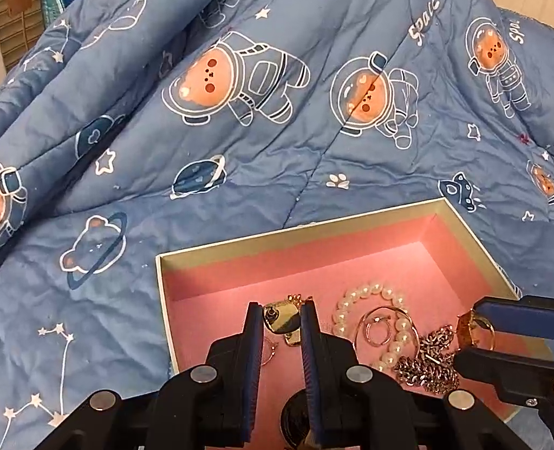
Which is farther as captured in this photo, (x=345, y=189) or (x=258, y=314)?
(x=345, y=189)

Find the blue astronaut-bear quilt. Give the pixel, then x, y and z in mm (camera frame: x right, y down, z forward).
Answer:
(284,104), at (6, -99, 261)

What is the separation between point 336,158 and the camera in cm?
29.5

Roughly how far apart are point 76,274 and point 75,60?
0.156 metres

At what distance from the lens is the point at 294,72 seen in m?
0.248

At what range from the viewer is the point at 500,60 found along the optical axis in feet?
0.981

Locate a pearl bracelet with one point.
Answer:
[370,300]

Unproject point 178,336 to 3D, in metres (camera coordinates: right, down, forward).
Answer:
(-0.059, 0.066, 0.184)

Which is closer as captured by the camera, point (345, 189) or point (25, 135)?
point (25, 135)

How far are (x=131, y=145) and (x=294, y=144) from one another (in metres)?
0.138

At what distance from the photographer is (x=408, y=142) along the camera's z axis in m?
0.304

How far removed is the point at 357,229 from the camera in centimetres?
20.9

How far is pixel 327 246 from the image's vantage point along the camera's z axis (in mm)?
212

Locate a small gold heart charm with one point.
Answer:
(281,321)

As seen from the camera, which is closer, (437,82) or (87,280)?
(87,280)

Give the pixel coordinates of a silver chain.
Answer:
[430,364]

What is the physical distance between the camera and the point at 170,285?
0.611 ft

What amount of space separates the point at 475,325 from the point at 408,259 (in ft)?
0.391

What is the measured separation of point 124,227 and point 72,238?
42 mm

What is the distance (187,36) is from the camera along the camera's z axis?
27.8cm

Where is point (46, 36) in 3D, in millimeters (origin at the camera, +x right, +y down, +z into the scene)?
(-238, -194, 238)
